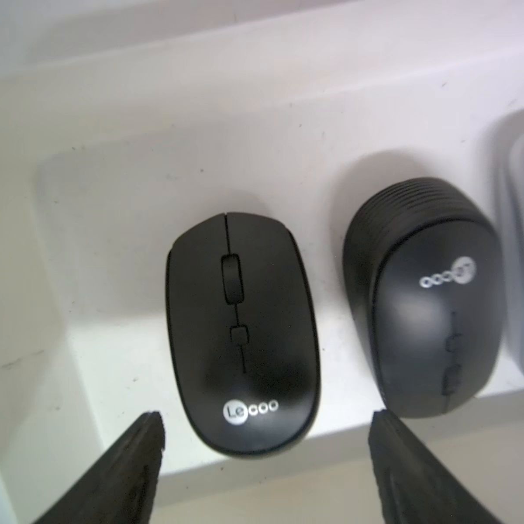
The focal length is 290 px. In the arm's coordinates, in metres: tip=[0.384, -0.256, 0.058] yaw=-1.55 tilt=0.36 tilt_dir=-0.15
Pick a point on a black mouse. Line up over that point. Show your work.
Black mouse: pixel (241, 335)
Going straight down, the gripper lands at: (268, 392)
Gap right in the image: about -0.010 m
Gap up in the image: about 0.021 m
Image right, in the arm's axes = (cos(yaw), sin(yaw)) = (cos(-1.55), sin(-1.55)) = (0.021, -1.000)
Image up, in the arm's axes = (-sin(yaw), cos(yaw)) = (1.000, 0.021)
Move = gap right * image right + gap up * image up = -0.010 * (0.021, -1.000) + 0.021 * (1.000, 0.021) = (0.021, 0.010) m
Goal = tip + move = (0.384, -0.256) + (0.021, 0.010) = (0.405, -0.246) m
Distance to move = sqrt(0.021^2 + 0.010^2) = 0.023 m
Lined up before the move (within 0.02 m)? 0.023 >= 0.02, so no
